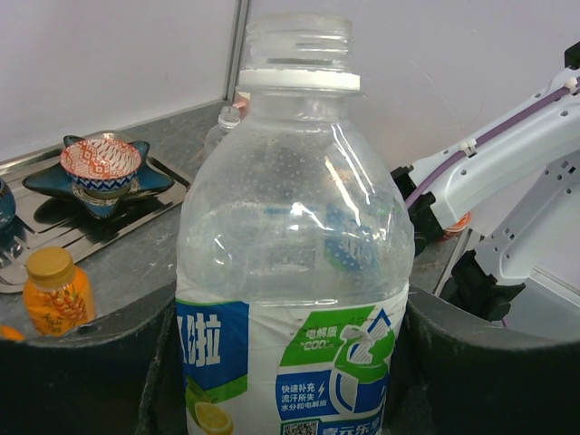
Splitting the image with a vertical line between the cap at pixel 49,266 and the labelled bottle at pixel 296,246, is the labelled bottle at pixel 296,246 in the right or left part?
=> right
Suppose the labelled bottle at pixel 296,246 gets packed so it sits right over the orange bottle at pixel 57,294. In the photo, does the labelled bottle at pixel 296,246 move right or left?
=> left
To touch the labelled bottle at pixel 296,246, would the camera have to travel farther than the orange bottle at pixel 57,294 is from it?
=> no
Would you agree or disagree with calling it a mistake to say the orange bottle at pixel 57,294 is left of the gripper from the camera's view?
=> disagree
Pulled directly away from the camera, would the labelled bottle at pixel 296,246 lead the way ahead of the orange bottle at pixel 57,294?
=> no
